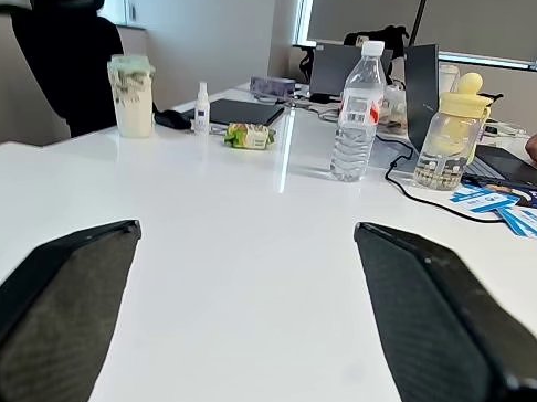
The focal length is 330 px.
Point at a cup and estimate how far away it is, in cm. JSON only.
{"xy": [130, 96], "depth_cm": 63.9}
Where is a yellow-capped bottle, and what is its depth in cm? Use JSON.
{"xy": [449, 136], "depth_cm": 55.8}
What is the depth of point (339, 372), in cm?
24.3
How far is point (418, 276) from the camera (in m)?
0.067
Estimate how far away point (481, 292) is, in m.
0.060
